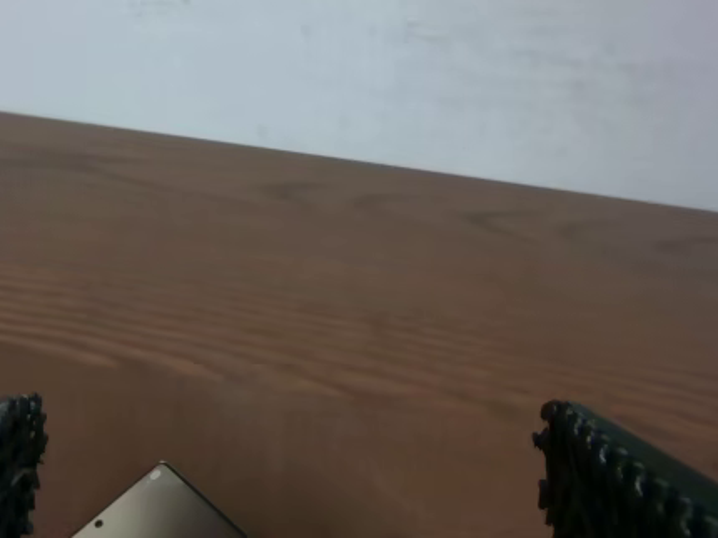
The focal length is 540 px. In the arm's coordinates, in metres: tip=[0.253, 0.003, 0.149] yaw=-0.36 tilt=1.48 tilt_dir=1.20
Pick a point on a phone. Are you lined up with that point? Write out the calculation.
Phone: at (161, 510)
Going straight down, the gripper lands: below the image
Error right in the image ≈ -0.044 m
Error up in the image ≈ 0.081 m
Image right, in the arm's axes = (cos(yaw), sin(yaw)) = (cos(-0.36), sin(-0.36)) = (0.936, -0.352)
Image up, in the arm's axes = (-sin(yaw), cos(yaw)) = (0.352, 0.936)
Move = error right * image right + error up * image up = -0.044 * (0.936, -0.352) + 0.081 * (0.352, 0.936) = (-0.013, 0.091) m
Goal = tip + move = (0.253, 0.003) + (-0.013, 0.091) = (0.240, 0.094) m
Length of the move = sqrt((-0.013)^2 + 0.091^2) = 0.092 m
Lined up (within 0.02 m)? 0.092 >= 0.02, so no
